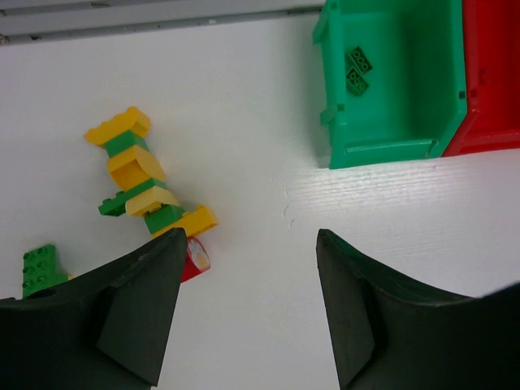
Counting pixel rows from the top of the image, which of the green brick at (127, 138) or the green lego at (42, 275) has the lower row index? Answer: The green brick
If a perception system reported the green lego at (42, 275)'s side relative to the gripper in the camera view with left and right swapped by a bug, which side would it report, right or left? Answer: Right
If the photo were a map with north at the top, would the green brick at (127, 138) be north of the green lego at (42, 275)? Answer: Yes
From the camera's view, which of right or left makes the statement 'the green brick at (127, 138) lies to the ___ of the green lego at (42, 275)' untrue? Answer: Left
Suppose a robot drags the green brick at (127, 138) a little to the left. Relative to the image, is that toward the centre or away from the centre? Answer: Away from the centre
